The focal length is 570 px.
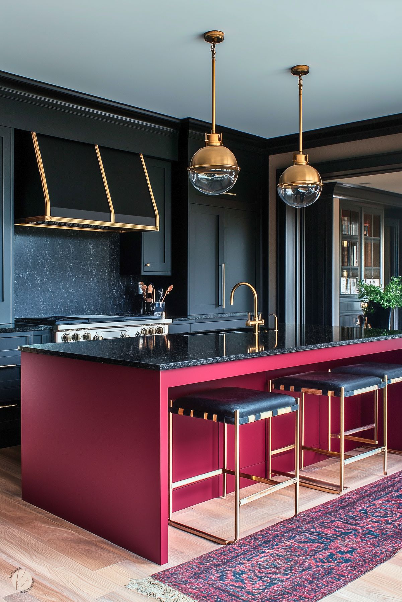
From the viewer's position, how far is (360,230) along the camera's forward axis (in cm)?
865

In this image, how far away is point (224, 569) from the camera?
230 cm

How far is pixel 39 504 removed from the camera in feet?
9.76

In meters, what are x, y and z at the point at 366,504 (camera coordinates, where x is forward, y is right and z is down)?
(3.02, 0.87, 1.08)

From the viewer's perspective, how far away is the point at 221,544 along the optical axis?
8.30 feet

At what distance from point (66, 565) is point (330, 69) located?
11.6ft

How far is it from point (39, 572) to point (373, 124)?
4.55 meters

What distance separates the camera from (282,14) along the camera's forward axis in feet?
10.6

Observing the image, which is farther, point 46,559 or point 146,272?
point 146,272

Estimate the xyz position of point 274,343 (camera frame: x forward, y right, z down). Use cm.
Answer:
(310, 40, 23)

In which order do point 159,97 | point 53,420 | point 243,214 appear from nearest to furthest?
point 53,420
point 159,97
point 243,214

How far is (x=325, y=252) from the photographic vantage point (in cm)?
721

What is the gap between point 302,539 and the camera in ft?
8.48

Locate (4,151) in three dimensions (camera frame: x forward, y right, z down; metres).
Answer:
(4.18, -1.43, -1.09)

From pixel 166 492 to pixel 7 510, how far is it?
1030mm

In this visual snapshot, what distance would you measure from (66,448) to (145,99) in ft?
10.1

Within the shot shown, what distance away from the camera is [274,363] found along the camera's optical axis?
2.92 meters

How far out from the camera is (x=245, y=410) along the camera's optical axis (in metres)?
2.51

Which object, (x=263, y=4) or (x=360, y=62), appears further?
(x=360, y=62)

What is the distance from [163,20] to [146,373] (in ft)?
6.96

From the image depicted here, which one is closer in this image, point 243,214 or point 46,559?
point 46,559

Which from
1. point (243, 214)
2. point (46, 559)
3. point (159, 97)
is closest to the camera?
point (46, 559)

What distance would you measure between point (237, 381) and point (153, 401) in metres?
0.92
